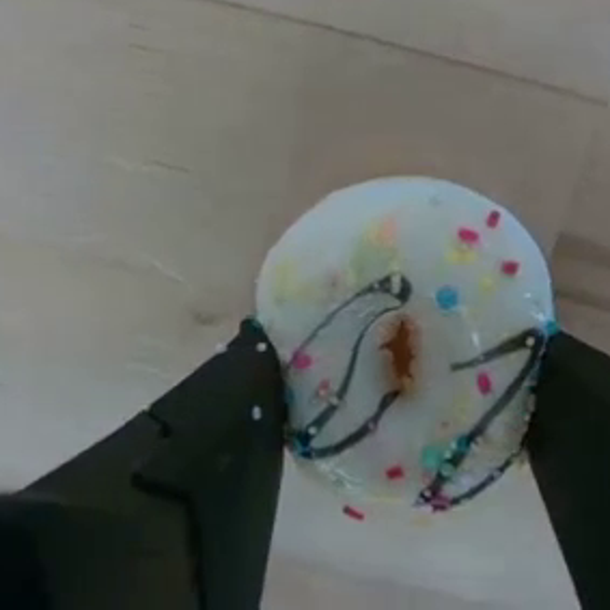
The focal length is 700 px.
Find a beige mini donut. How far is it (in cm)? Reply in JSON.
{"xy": [406, 285], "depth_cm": 9.0}
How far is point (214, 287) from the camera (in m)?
0.113
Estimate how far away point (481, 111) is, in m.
0.101
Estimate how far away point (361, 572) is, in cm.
13.4
